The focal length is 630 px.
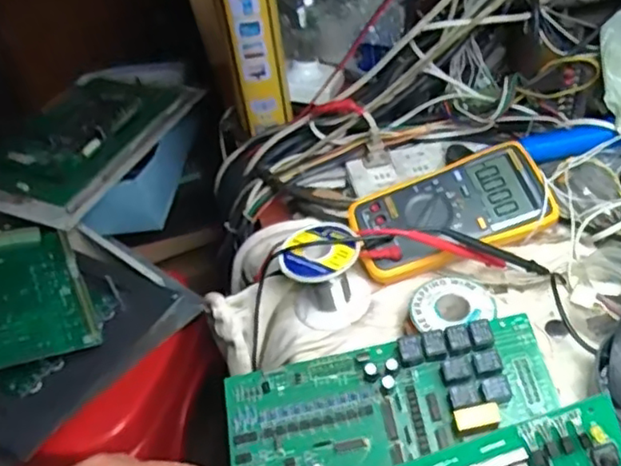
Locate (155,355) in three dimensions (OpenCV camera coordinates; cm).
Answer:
(-18.5, 14.8, 79.1)

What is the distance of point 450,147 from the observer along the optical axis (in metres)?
0.67

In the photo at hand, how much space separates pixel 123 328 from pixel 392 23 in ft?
1.61

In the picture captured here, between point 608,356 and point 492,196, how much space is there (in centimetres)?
17.4

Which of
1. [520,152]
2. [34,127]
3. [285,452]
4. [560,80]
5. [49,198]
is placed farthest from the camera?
[34,127]

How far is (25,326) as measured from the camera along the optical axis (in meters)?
0.69

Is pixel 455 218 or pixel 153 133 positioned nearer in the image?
pixel 455 218

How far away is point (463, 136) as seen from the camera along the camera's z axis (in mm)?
671

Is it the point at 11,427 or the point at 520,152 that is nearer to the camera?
the point at 520,152

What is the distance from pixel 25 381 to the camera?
26.91 inches

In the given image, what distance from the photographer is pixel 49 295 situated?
0.73 meters

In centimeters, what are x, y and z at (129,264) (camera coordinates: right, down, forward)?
(-22.8, 3.9, 83.1)

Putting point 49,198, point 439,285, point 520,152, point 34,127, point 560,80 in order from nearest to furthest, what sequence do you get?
point 439,285 → point 520,152 → point 560,80 → point 49,198 → point 34,127

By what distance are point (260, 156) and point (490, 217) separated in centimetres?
27.6

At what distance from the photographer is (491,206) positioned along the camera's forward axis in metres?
0.55

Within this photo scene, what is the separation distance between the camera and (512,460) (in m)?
0.28

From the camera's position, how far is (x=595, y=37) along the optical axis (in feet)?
2.09

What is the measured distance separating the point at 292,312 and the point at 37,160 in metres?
0.51

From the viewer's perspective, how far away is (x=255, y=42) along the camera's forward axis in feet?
2.22

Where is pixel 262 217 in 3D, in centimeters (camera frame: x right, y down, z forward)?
(-4.9, -1.6, 66.9)

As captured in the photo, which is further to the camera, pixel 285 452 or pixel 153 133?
pixel 153 133

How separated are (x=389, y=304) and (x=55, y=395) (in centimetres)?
39.1

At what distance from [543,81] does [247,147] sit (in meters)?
0.34
